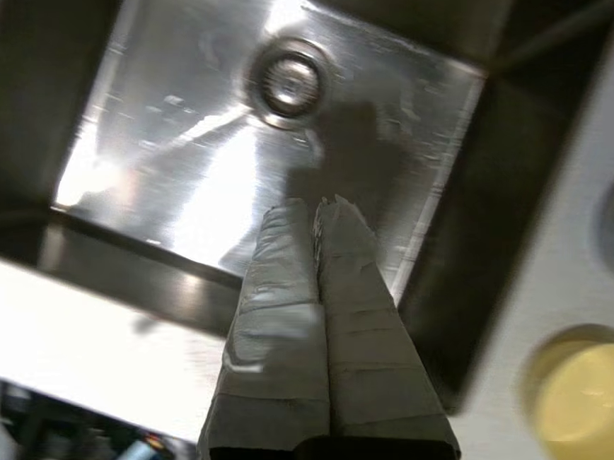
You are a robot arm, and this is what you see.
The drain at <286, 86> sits 23.8 in from the camera.
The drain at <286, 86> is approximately 4.0 in in width.
